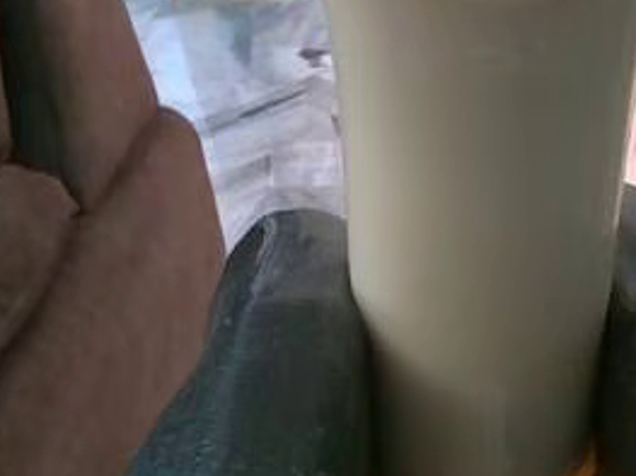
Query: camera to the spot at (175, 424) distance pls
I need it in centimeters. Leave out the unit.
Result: 6.8
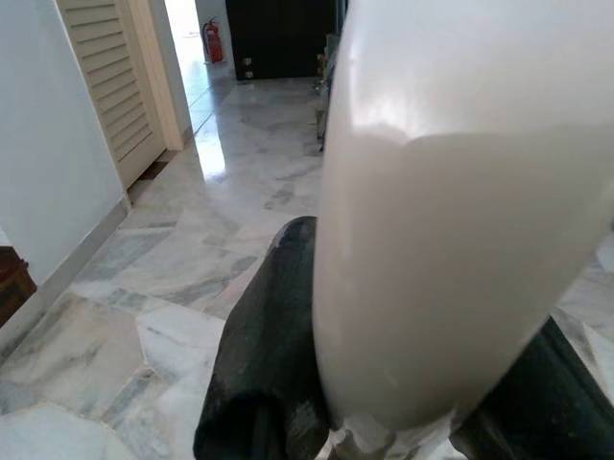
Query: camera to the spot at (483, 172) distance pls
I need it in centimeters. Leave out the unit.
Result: 6.0
